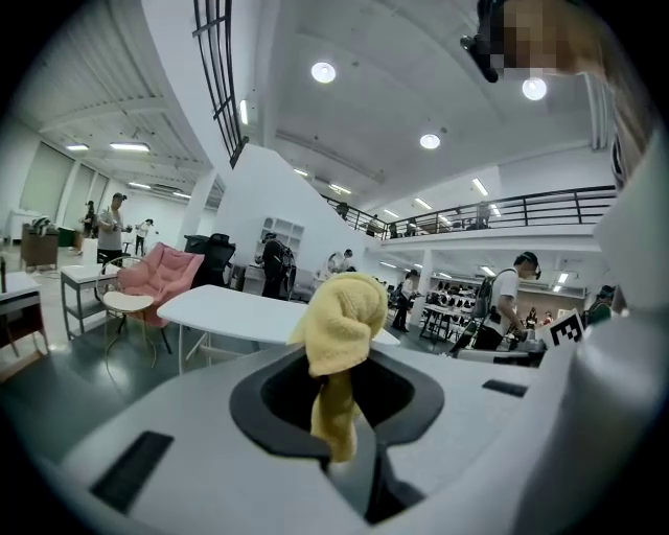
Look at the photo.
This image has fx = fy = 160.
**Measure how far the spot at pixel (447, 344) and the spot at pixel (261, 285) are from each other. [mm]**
4404 mm.

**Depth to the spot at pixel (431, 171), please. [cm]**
492 cm.

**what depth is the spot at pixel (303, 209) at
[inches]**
151 in.

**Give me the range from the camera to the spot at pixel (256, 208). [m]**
3.34 m.

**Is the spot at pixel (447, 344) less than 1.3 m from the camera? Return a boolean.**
False

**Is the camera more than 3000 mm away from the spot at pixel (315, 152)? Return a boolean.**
True

